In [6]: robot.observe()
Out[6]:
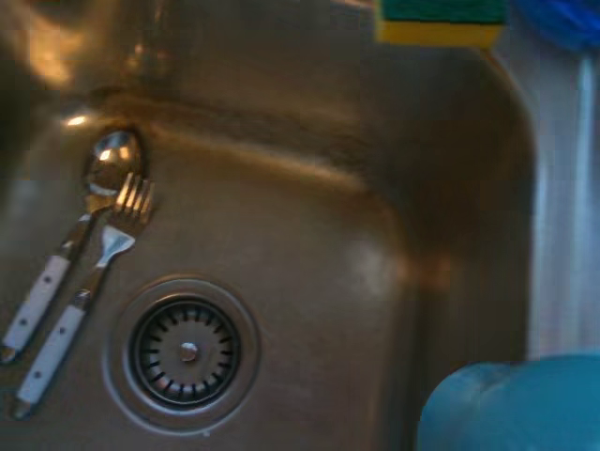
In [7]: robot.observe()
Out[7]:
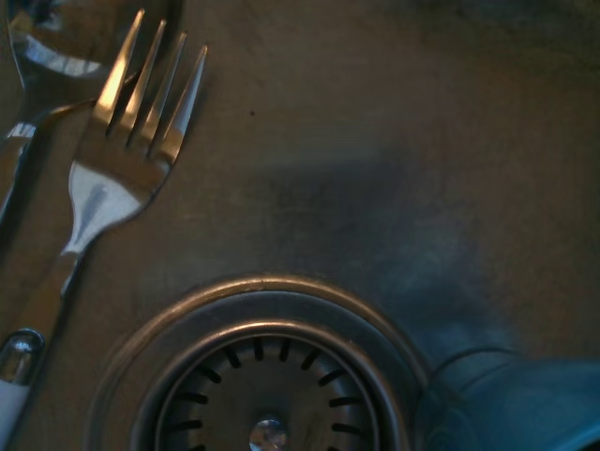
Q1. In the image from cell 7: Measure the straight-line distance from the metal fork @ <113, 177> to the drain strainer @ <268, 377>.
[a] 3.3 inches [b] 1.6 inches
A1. a

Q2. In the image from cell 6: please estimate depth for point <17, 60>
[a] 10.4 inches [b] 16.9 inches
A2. b

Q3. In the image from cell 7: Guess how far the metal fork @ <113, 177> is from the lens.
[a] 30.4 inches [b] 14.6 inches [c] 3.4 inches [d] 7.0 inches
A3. d

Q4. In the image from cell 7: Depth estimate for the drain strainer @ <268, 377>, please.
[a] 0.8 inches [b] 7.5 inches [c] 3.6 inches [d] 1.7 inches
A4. b

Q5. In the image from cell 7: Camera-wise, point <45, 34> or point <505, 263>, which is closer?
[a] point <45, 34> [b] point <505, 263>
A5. a

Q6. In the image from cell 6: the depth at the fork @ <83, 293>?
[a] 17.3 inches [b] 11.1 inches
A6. a

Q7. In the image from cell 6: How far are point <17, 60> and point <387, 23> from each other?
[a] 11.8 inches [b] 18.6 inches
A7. a

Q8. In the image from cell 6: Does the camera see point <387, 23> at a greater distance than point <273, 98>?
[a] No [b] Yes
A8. a

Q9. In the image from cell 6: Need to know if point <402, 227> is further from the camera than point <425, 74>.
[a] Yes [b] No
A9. a

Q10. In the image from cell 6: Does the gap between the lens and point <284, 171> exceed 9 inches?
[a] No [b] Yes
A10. b

